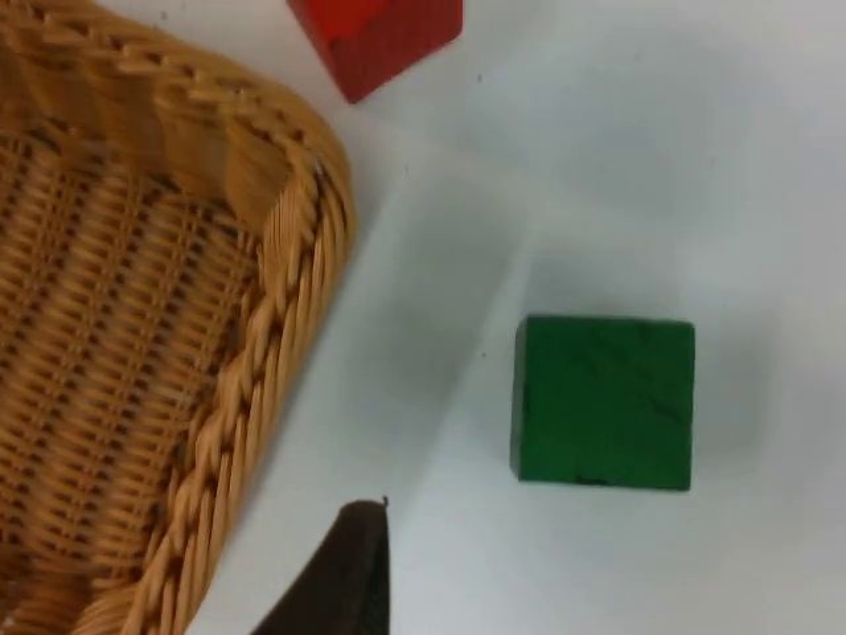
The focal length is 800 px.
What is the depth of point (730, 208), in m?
0.285
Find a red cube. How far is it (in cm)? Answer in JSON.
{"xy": [377, 33], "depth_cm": 25.5}
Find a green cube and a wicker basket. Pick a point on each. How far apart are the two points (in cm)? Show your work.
Green cube: pixel (602, 401), depth ≈ 23.4 cm
Wicker basket: pixel (286, 330), depth ≈ 22.1 cm
Offset across the image ≈ 9.2 cm
Depth offset = 23.4 - 22.1 = 1.3 cm
Total distance = √(offset across the image² + depth offset²) = √(9.2² + 1.3²) = 9.3 cm
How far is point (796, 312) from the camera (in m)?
0.281
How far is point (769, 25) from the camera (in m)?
0.290
